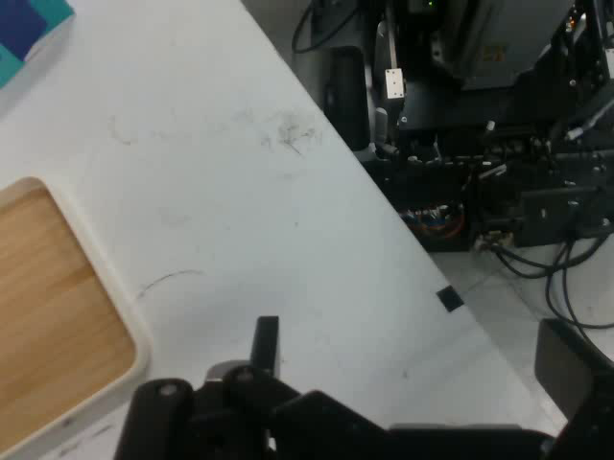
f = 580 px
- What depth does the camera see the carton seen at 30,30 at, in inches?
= 20.0
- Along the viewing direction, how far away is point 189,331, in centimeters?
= 45.5
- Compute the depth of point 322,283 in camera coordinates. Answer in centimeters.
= 45.7
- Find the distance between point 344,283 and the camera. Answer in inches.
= 18.0
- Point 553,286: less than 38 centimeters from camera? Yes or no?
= No.
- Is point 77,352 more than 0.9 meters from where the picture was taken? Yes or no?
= No.
